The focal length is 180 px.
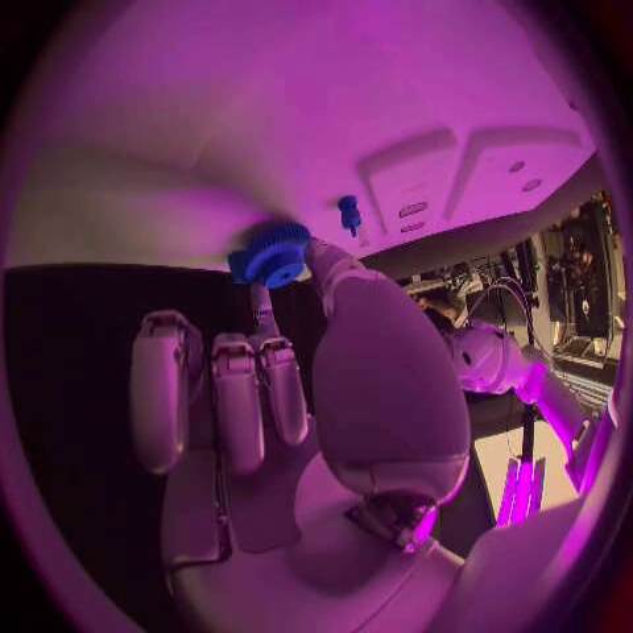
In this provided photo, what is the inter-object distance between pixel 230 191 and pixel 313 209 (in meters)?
0.058

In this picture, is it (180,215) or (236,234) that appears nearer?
(180,215)

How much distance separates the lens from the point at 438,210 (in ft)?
0.405

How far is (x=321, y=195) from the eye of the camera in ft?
0.338

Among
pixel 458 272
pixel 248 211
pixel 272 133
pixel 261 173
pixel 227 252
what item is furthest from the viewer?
pixel 458 272

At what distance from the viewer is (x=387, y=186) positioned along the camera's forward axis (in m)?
0.090

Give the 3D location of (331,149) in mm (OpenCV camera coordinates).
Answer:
(9, -61, 68)

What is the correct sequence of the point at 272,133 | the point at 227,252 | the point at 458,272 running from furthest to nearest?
the point at 458,272
the point at 227,252
the point at 272,133

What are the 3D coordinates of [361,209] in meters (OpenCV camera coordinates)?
(0.039, -0.067, 0.126)

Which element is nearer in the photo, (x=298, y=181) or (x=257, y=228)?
(x=298, y=181)

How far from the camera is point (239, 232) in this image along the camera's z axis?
0.121 metres

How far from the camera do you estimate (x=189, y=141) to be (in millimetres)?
43

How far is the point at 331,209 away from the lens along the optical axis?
0.121 meters

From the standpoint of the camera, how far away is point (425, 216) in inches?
5.28

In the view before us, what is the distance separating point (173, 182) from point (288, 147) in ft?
0.177

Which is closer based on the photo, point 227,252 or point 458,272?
point 227,252

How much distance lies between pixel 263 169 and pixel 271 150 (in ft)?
0.037

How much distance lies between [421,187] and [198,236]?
0.155m

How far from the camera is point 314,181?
89mm

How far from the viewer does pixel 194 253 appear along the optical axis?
12.7cm

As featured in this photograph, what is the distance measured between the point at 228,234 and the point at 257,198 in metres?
0.040

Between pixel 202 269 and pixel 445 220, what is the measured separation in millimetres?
256

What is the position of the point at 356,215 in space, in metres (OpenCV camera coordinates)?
(0.030, -0.054, 0.111)
